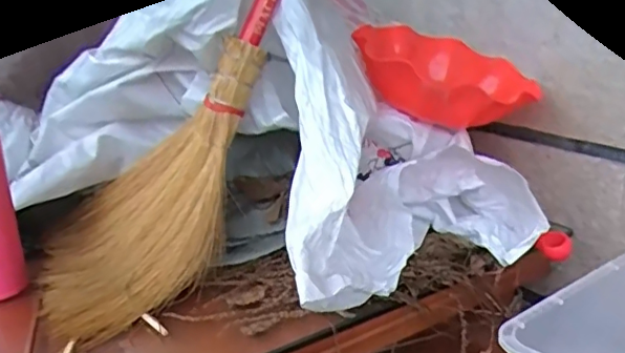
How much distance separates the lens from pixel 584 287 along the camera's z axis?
0.41 meters

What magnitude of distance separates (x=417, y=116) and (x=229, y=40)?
242mm

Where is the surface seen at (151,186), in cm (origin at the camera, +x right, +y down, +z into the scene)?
(-18.9, 1.2, 70.5)

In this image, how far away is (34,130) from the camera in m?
1.02

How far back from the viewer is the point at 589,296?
1.366 feet

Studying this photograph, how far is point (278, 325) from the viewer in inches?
22.60

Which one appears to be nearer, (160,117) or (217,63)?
(217,63)

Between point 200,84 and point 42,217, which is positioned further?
point 42,217

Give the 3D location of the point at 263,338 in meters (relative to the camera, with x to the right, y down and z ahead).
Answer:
(-0.046, 0.151, 0.562)

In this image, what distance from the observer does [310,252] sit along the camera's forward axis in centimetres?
51.0

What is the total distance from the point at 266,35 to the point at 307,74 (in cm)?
11.5

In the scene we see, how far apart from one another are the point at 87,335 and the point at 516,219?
470 millimetres

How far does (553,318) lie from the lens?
39.2cm

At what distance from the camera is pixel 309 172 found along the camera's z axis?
22.22 inches

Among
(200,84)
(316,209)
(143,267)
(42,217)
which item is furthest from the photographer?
(42,217)

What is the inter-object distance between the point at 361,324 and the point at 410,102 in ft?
0.88

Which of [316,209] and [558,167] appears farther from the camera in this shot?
[558,167]

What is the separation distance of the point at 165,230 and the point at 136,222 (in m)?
0.06

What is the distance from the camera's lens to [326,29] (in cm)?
64.7

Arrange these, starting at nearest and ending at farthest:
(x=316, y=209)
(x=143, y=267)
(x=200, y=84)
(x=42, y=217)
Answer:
(x=316, y=209), (x=143, y=267), (x=200, y=84), (x=42, y=217)

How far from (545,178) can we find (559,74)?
13.3cm

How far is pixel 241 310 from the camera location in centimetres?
59.7

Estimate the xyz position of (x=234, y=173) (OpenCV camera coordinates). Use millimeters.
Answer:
(-104, -3, 796)
